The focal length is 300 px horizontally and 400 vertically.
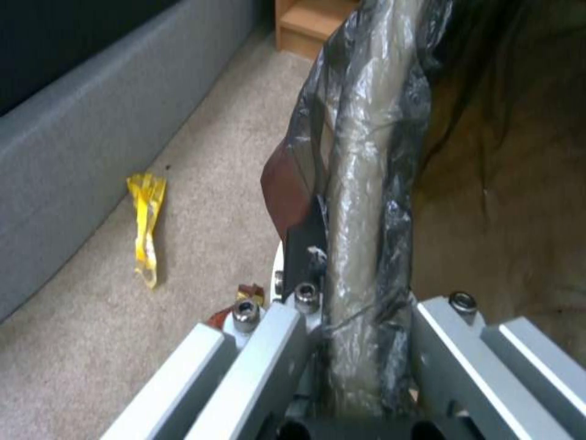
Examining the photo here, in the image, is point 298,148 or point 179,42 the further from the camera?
point 179,42

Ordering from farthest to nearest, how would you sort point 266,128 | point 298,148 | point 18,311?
1. point 266,128
2. point 18,311
3. point 298,148

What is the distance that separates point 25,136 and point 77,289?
7.28 inches

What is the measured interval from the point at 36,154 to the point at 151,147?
21.2 cm

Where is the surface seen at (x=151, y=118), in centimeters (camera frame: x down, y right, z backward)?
(-14.9, -26.6, -55.9)

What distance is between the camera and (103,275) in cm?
47.3

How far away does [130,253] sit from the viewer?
496 millimetres

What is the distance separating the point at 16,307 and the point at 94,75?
0.28m

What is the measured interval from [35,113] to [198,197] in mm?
250

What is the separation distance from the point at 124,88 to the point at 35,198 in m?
0.18

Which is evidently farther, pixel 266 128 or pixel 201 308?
pixel 266 128

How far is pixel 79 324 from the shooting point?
433mm

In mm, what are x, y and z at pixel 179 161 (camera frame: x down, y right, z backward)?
(-95, -230, -608)

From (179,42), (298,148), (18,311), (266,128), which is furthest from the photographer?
(266,128)

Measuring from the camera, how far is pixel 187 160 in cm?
61.0

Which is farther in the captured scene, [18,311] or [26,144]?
[18,311]

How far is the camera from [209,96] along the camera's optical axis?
718 mm

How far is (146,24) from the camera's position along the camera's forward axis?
1.622ft

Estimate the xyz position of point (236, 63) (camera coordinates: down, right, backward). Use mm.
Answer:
(-321, -148, -791)

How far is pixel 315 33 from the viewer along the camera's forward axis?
0.76m

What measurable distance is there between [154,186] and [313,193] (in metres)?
0.47

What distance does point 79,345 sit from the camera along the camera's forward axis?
0.42m

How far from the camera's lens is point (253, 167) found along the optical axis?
603 millimetres
